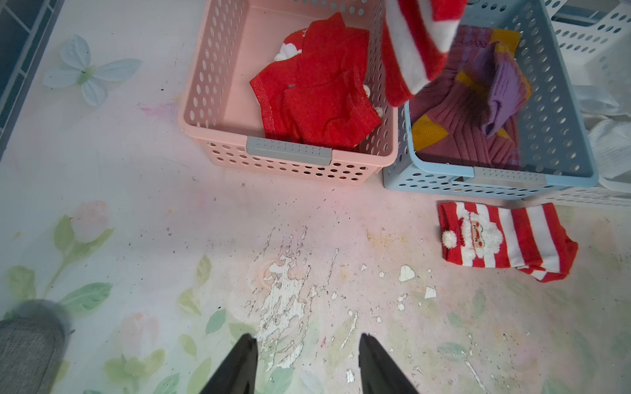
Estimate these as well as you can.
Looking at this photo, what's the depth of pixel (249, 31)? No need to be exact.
34 cm
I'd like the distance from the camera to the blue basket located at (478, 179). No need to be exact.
22 cm
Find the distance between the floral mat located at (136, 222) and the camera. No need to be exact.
25 cm
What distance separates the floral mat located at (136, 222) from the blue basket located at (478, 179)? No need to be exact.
37 cm
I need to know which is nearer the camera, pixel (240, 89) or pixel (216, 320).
Pixel (216, 320)
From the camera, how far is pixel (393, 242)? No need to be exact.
28 cm
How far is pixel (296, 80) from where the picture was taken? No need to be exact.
27 cm
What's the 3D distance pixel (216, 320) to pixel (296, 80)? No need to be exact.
27 cm
